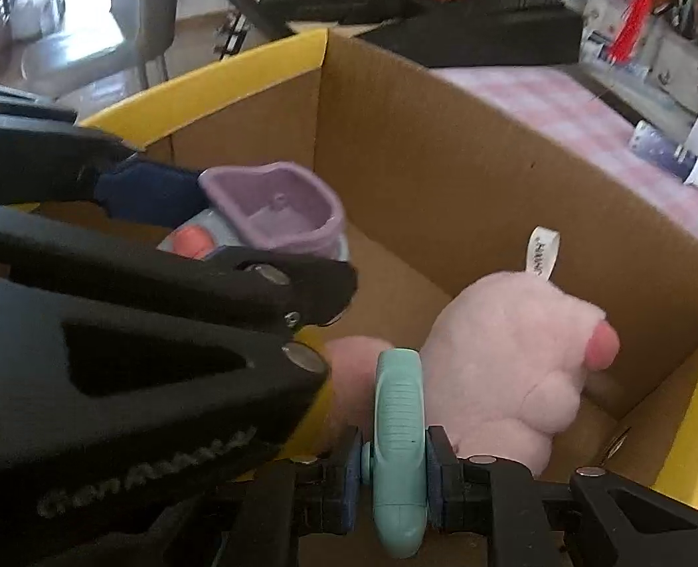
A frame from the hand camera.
From the viewpoint of this photo, the mint green gadget at (x=400, y=444) is 120 mm away.
The camera sees the surface at (x=113, y=172) at a depth of 112 mm.
The distance from the camera to the surface at (x=627, y=238) comes out to 176 mm.
Judging by eye, the surface at (x=443, y=44) is 477 mm from the camera.
